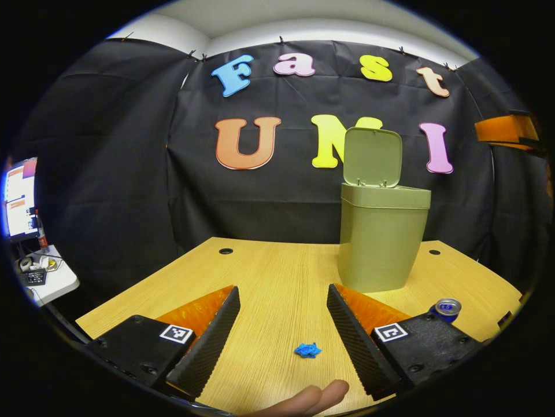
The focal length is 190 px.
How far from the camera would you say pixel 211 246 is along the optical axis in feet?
2.357

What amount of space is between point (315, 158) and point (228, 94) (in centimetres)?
61.6

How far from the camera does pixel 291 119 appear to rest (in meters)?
0.805

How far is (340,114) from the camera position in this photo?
78.8 cm

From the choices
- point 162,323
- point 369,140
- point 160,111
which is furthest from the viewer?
point 160,111

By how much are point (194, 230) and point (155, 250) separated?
0.801 ft

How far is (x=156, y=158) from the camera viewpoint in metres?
0.747

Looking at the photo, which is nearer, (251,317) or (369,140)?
(251,317)

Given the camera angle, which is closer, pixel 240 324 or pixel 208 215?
pixel 240 324

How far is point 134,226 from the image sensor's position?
65.8 centimetres

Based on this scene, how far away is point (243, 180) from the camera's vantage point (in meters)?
0.828

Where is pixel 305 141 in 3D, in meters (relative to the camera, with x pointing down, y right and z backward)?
(-0.360, 0.129, -0.810)

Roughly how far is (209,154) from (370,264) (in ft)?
2.725

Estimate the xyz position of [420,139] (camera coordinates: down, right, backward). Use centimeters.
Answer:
(-39.1, 69.6, -64.6)

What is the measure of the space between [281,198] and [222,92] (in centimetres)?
73.8

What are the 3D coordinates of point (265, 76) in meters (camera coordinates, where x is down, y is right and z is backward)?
(-0.820, -0.075, -0.769)

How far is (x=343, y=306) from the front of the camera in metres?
0.105

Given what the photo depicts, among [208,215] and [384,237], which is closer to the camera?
[384,237]

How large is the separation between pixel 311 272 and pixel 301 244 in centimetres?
24.7

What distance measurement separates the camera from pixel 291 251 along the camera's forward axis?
683mm

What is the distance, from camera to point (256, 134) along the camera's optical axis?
81.3 cm

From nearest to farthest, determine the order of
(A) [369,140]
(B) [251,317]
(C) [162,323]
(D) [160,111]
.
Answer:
(C) [162,323] < (B) [251,317] < (A) [369,140] < (D) [160,111]

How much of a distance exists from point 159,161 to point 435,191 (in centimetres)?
138.3
